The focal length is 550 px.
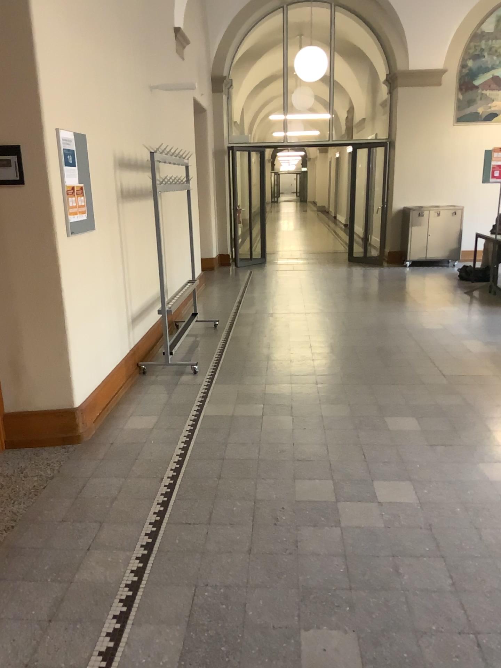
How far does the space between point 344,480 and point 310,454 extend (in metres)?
0.33

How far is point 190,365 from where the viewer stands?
4.66 meters

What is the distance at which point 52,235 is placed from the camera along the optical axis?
3092 mm

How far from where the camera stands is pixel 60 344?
325 cm

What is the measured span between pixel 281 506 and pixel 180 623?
0.83 metres

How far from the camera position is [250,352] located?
4.93 metres

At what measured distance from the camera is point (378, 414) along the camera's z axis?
3670 millimetres

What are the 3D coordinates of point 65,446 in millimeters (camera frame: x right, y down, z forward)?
(-1111, 721, 3330)

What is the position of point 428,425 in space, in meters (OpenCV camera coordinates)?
(1.13, 0.62, 3.48)

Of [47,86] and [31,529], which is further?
[47,86]

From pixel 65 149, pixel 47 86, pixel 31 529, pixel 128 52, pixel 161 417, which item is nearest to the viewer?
pixel 31 529

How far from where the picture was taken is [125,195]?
4.61 metres

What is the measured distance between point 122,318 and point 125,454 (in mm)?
1490

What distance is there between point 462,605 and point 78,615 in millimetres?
1400

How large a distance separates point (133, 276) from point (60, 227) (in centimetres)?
168

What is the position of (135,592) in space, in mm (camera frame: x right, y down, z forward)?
(-437, 1021, 2121)

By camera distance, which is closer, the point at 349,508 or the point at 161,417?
the point at 349,508

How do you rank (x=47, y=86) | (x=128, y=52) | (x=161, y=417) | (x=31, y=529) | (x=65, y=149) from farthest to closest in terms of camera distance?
(x=128, y=52)
(x=161, y=417)
(x=65, y=149)
(x=47, y=86)
(x=31, y=529)

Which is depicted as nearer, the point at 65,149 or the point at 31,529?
the point at 31,529

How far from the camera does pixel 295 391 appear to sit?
4.09 meters

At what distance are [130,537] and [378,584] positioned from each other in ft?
3.53

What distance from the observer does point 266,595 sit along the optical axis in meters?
2.10

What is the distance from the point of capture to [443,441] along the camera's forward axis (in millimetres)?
3268
